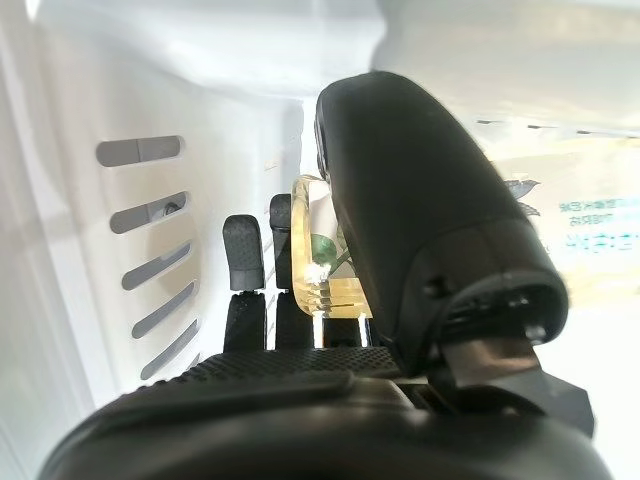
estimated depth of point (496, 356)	4.9 centimeters
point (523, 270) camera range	4.5 centimeters
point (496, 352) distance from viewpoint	4.9 centimeters
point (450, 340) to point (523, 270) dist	1.6 centimeters
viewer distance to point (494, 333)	5.0 centimeters
